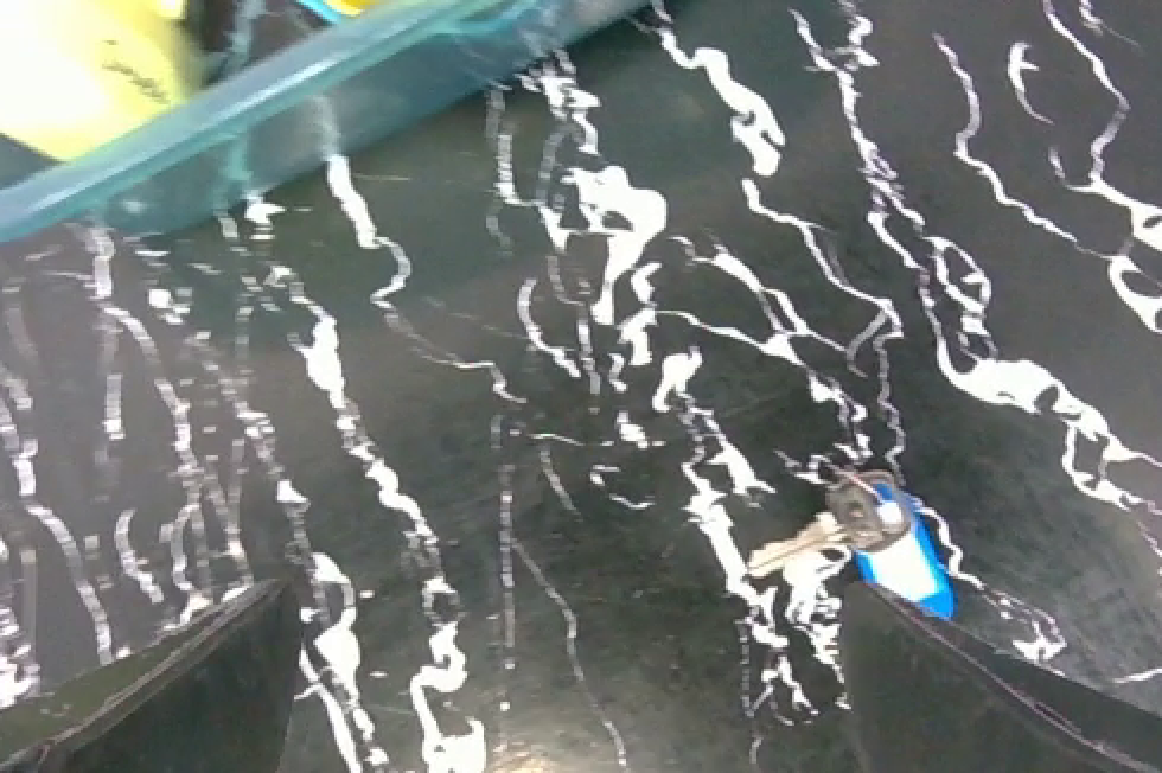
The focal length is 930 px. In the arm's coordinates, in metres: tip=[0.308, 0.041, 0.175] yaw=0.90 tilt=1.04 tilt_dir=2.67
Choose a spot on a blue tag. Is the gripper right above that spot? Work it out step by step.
Blue tag: pixel (883, 541)
Going straight down, the gripper lands at: (728, 608)
Gap right in the image ≈ 0.049 m
Gap up in the image ≈ 0.020 m
Image right, in the arm's axes = (cos(yaw), sin(yaw)) = (cos(0.90), sin(0.90)) = (0.622, 0.783)
Image up, in the arm's axes = (-sin(yaw), cos(yaw)) = (-0.783, 0.622)
Move = gap right × image right + gap up × image up = 0.049 × (0.622, 0.783) + 0.020 × (-0.783, 0.622) = (0.015, 0.051) m
Goal = tip + move = (0.308, 0.041) + (0.015, 0.051) = (0.323, 0.092) m
Distance to move = √(0.015² + 0.051²) = 0.053 m
Lined up (within 0.02 m)? 0.053 ≥ 0.02, so no
